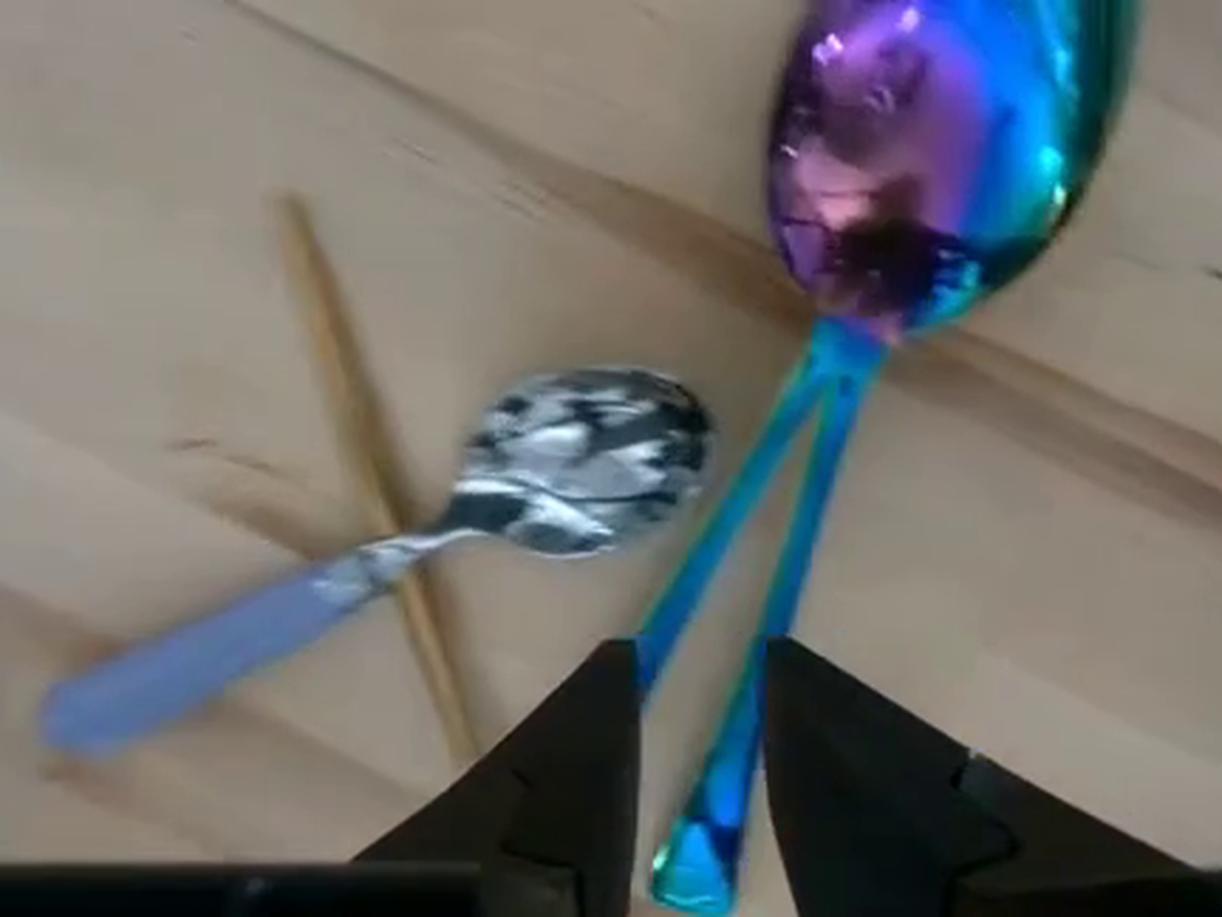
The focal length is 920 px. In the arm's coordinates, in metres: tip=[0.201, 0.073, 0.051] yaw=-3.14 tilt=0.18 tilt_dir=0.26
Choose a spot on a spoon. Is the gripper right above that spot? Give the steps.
Spoon: pixel (584, 465)
Spot straight below the gripper: (739, 473)
Error right in the picture ≈ -0.028 m
Error up in the picture ≈ 0.002 m
Picture right, in the arm's axes = (cos(yaw), sin(yaw)) = (cos(-3.14), sin(-3.14)) = (-1.000, -0.002)
Picture up, in the arm's axes = (-sin(yaw), cos(yaw)) = (0.002, -1.000)
Move = error right × picture right + error up × picture up = -0.028 × (-1.000, -0.002) + 0.002 × (0.002, -1.000) = (0.028, -0.002) m
Target = tip + move = (0.201, 0.073) + (0.028, -0.002) = (0.229, 0.071) m
Distance to move = √(0.028² + (-0.002)²) = 0.028 m
Lined up (within 0.02 m)? 0.028 ≥ 0.02, so no
